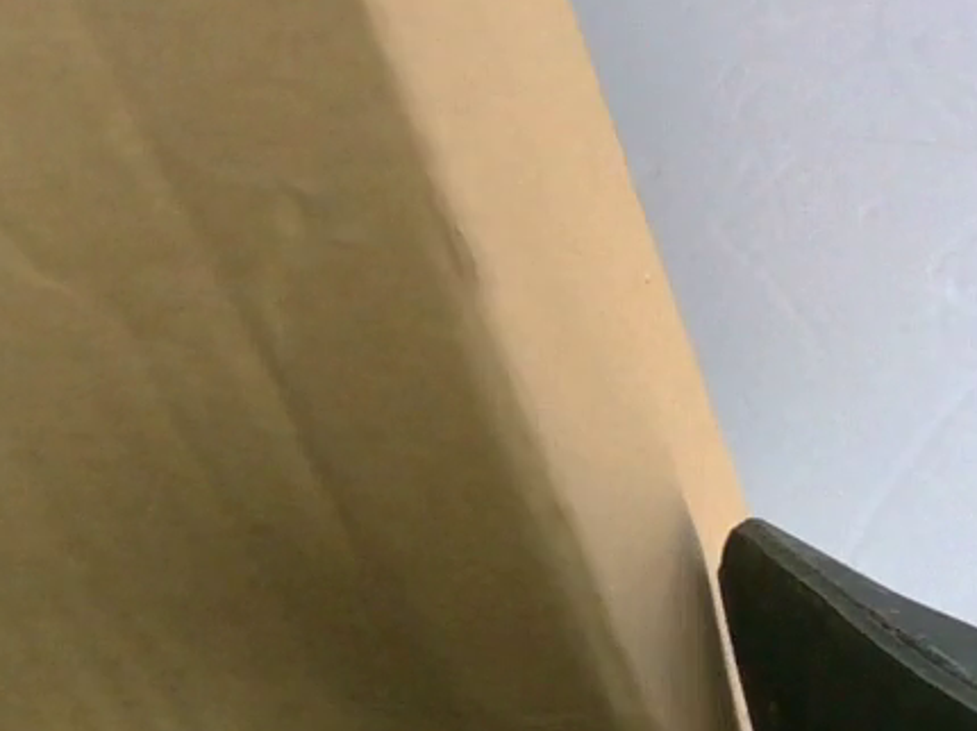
> In image terms, is the cardboard located at x=73, y=275 left of the end effector? (Y/N)
Y.
